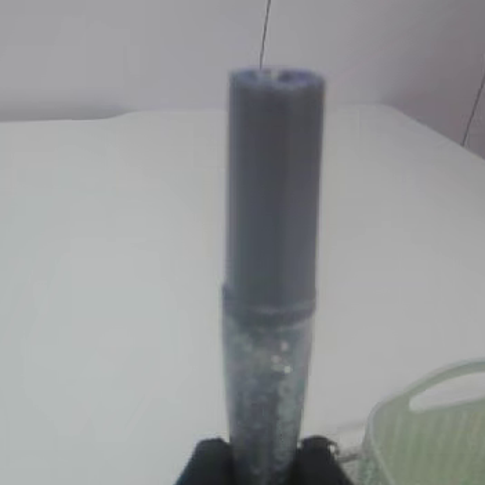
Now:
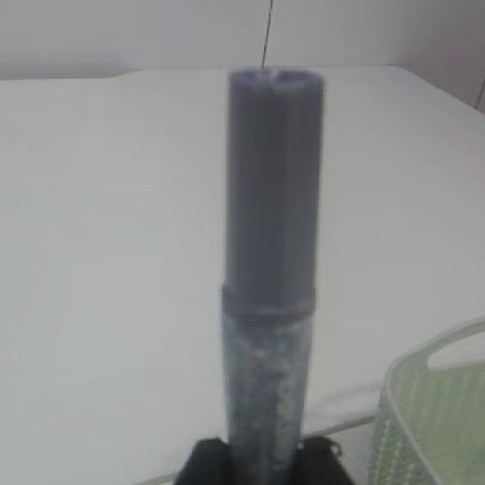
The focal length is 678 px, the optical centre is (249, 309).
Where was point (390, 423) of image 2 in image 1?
[373, 465]
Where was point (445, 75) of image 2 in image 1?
[433, 112]
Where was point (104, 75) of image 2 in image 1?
[101, 115]
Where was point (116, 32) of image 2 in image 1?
[114, 74]
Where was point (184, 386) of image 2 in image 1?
[178, 424]
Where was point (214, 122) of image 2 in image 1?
[208, 161]
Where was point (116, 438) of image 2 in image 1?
[112, 477]
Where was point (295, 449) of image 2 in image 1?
on the gripper
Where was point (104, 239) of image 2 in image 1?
[101, 279]
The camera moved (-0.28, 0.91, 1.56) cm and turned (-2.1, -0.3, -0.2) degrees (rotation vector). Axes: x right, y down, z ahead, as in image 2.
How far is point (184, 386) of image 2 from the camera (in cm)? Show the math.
Same point in image 1: (178, 424)
Lens distortion: small
Corrected for the turn = (178, 424) rotated by (2.1, 0.3, 0.2) degrees = (182, 398)
Parallax in y = 398 - 386 = 12 px
Pixels from centre = 398 - 309 = 89 px
Depth = (focal length * move down - pixels from centre * move ahead) / parallax = (678 * 0.91 - 89 * 1.56) / 12 = (616.98 - 138.84) / 12 = 478.14 / 12 = 39.8 cm
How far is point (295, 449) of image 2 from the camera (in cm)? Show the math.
Same point in image 1: it moves with the camera, so can't triangulate
Depth by eye: about 11.0 cm
